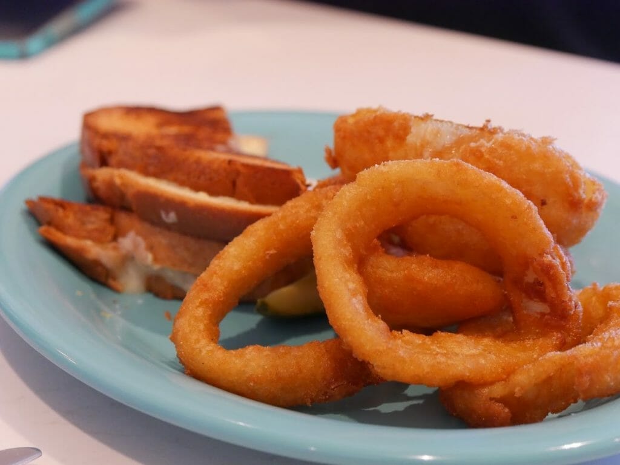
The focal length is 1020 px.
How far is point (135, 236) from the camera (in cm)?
41.3
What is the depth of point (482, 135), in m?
0.341
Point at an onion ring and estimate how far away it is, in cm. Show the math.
Position in the image: (480, 150)
Edge pixels: (336, 121), (603, 198)
Apparent size = √((603 - 336)² + (198 - 121)²) = 278 px
Physical size ≈ 9.4 cm
Distance from the camera = focal length · physical size / apparent size = 1020 · 9.4 / 278 = 34.5 cm
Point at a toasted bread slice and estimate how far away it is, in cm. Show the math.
Position in the image: (135, 249)
Edge pixels: (31, 211), (291, 281)
Apparent size = √((291 - 31)² + (281 - 211)²) = 269 px
Physical size ≈ 10.7 cm
Distance from the camera = focal length · physical size / apparent size = 1020 · 10.7 / 269 = 40.6 cm
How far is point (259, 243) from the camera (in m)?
0.346
